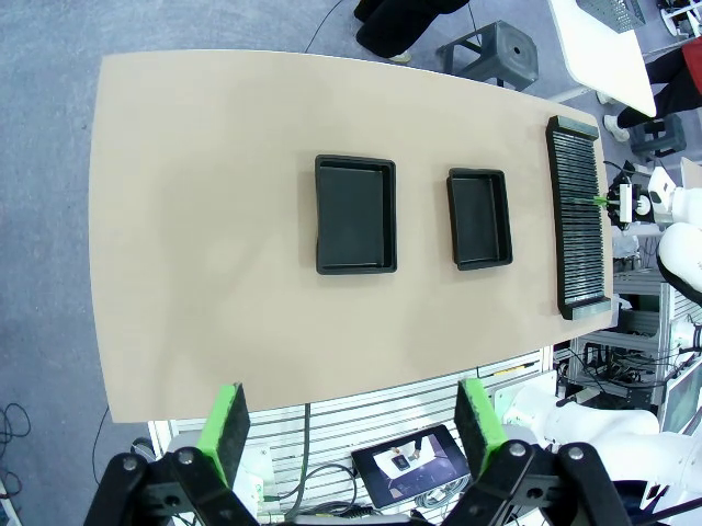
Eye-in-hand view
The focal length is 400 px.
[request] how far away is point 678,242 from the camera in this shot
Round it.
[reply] The camera is 54 cm from point 678,242.
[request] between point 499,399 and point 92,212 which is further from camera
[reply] Point 499,399 is further away.
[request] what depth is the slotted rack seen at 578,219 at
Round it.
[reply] Somewhere near 85 cm.
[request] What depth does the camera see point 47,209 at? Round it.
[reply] Somewhere near 115 cm.
